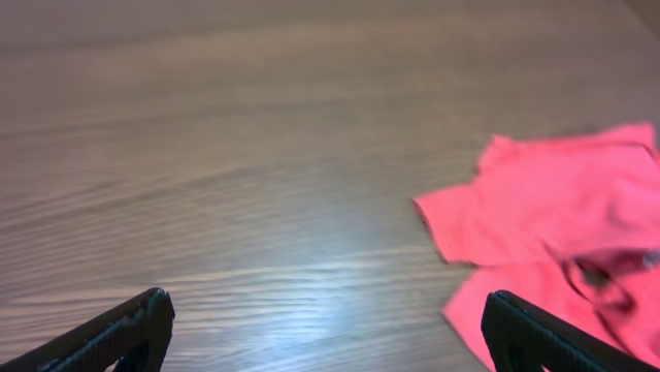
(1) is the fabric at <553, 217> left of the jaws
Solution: no
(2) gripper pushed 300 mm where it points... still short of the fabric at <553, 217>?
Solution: no
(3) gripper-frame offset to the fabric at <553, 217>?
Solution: right 240 mm / down 108 mm / forward 237 mm
